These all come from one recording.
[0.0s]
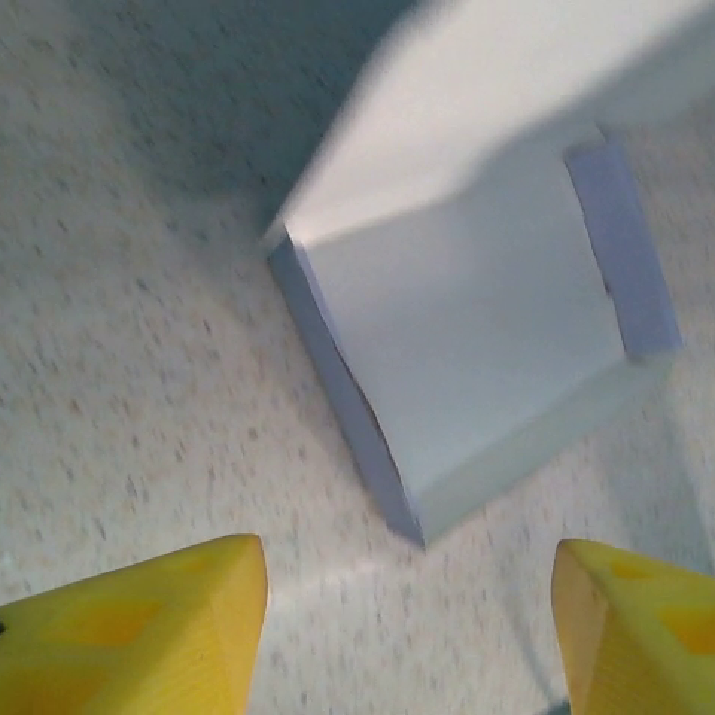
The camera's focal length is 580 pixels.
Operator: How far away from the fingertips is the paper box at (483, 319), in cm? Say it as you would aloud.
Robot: twenty-three centimetres
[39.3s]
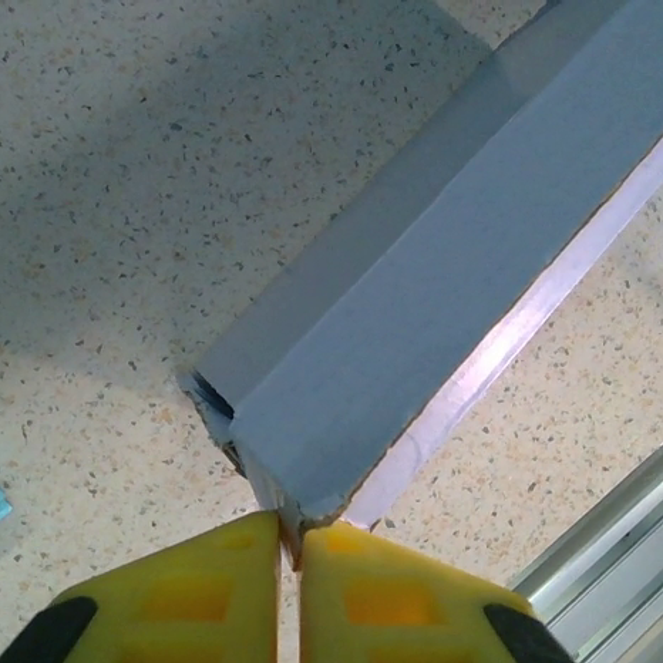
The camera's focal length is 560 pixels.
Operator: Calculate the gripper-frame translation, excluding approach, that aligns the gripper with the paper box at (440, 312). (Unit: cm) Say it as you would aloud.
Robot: two centimetres to the right; four centimetres up
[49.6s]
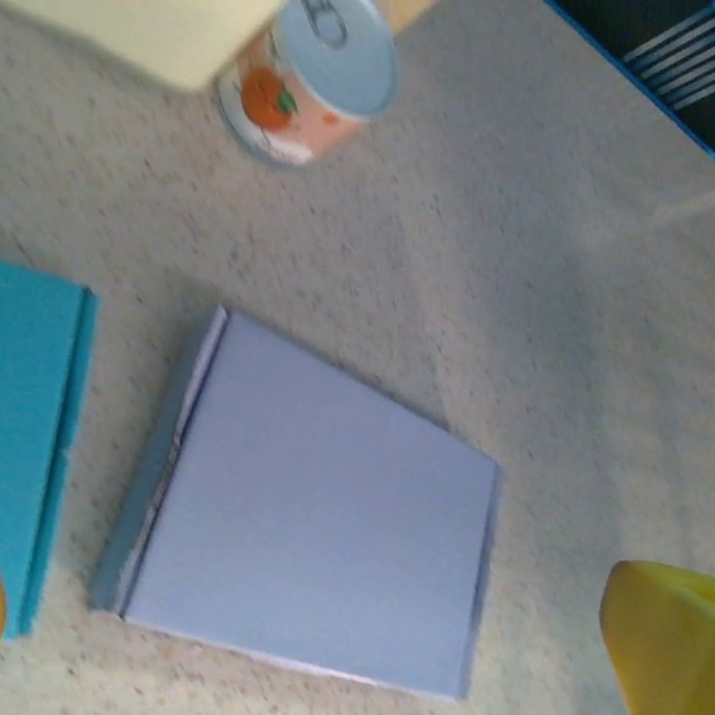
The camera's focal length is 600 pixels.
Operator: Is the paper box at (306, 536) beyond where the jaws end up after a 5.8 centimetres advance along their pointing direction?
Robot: yes
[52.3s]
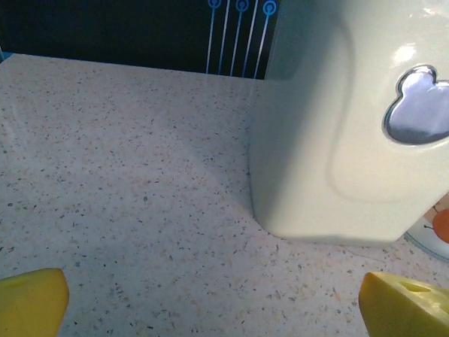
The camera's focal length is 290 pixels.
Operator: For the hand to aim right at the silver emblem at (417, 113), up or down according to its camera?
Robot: up
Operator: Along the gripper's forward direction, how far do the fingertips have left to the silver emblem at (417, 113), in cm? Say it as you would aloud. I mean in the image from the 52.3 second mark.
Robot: seven centimetres
